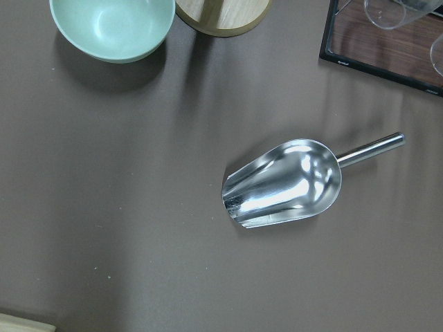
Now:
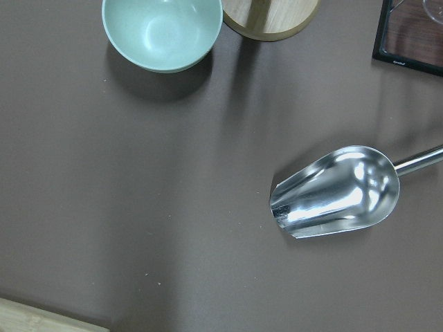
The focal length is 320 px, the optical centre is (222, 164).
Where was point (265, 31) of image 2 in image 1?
[218, 27]
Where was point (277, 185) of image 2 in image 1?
[228, 177]
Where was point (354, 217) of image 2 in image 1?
[300, 207]
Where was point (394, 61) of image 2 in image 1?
[338, 62]
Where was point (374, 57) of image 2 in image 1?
[320, 57]
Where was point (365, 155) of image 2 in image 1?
[311, 149]
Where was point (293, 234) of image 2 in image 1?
[243, 224]
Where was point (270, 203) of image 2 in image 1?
[222, 194]
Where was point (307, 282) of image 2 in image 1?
[257, 271]
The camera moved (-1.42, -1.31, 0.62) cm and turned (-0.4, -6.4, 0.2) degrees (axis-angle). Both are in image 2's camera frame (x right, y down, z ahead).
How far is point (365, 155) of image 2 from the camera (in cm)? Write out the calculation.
Same point in image 1: (311, 149)
Lens distortion: small
With the camera's turn undone = (311, 149) rotated by (0.4, 6.4, -0.2) degrees = (351, 146)
Parallax in x = 351 - 365 = -14 px
Pixels from centre = 351 - 222 = 129 px
Depth = (focal length * move right - pixels from centre * move ahead) / parallax = (320 * (-1.42) - 129 * 0.62) / (-14) = (-454.4 - 79.98) / (-14) = -534.38 / (-14) = 38.2 cm
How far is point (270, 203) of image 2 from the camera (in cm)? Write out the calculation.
Same point in image 1: (222, 194)
Lens distortion: small
With the camera's turn undone = (222, 194) rotated by (0.4, 6.4, -0.2) degrees = (258, 192)
Parallax in x = 258 - 270 = -12 px
Pixels from centre = 258 - 222 = 36 px
Depth = (focal length * move right - pixels from centre * move ahead) / parallax = (320 * (-1.42) - 36 * 0.62) / (-12) = (-454.4 - 22.32) / (-12) = -476.72 / (-12) = 39.7 cm
